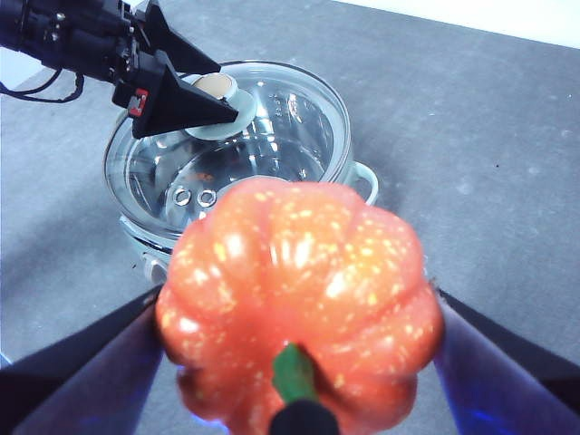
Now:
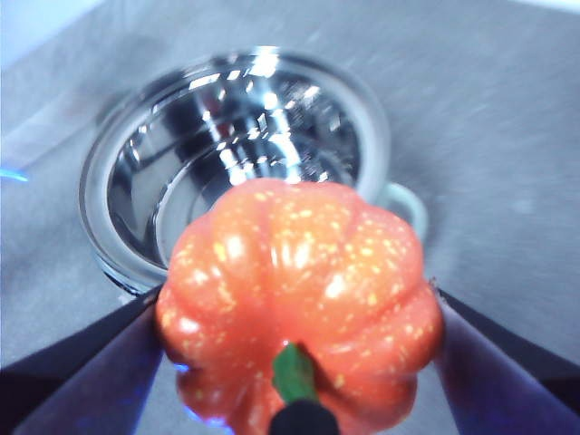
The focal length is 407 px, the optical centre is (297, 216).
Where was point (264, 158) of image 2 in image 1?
[254, 156]
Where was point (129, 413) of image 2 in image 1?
on the gripper
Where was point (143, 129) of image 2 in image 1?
hidden
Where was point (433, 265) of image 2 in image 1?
hidden
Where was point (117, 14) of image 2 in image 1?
hidden
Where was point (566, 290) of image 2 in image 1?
[496, 250]
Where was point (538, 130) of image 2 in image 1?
[477, 130]
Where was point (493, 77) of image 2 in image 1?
[442, 89]
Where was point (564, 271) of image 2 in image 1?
[495, 236]
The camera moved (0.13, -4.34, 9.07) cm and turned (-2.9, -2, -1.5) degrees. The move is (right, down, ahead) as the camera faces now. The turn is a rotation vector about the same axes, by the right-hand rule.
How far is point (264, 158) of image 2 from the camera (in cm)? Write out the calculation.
Match in image 1: (254, 156)
Lens distortion: small
With the camera's turn undone = (254, 156) rotated by (2.9, 2, 1.5) degrees = (270, 134)
Parallax in y = 134 − 158 = -24 px
Pixels from centre = 134 − 216 = -82 px
Depth = (focal length × move down − pixels from centre × move ahead) ÷ parallax = (407 × (-4.34) − (-82) × 9.07) ÷ (-24) = (-1766.38 − (-743.74)) ÷ (-24) = -1022.64 ÷ (-24) = 42.6 cm
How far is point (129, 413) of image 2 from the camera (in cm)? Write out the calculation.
Match in image 1: it moves with the camera, so can't triangulate
Depth ≈ 5.2 cm
